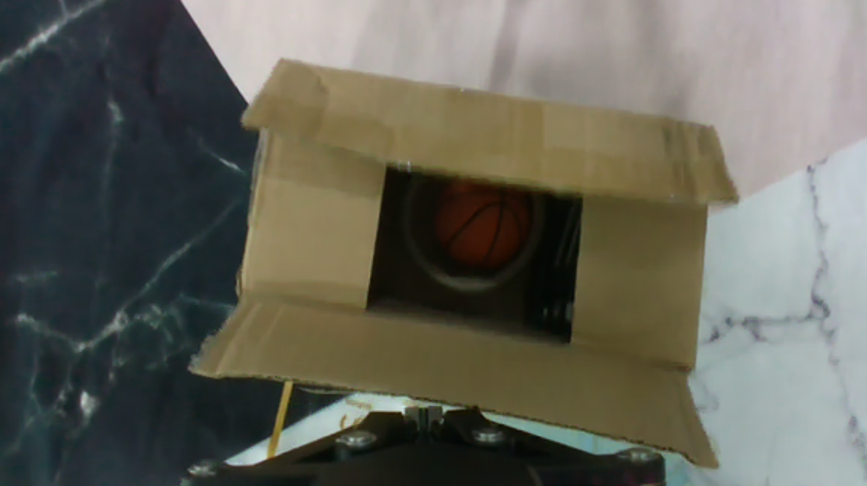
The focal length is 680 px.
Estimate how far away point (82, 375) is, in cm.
44.9
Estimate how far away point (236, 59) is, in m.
0.454
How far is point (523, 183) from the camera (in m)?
0.285
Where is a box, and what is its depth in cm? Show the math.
Position in the image: (349, 124)
Opposite edges: (250, 213), (699, 294)
Apparent size = √((699 − 250)² + (294 − 213)²) = 456 px
Real size ≈ 21.2 cm
Depth = focal length × real size / apparent size = 680 × 21.2 / 456 = 31.6 cm
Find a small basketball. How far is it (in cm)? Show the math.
Position in the image: (484, 216)
Opposite edges: (435, 218), (528, 234)
Apparent size = √((528 − 435)² + (234 − 218)²) = 94 px
Real size ≈ 5.5 cm
Depth = focal length × real size / apparent size = 680 × 5.5 / 94 = 39.8 cm
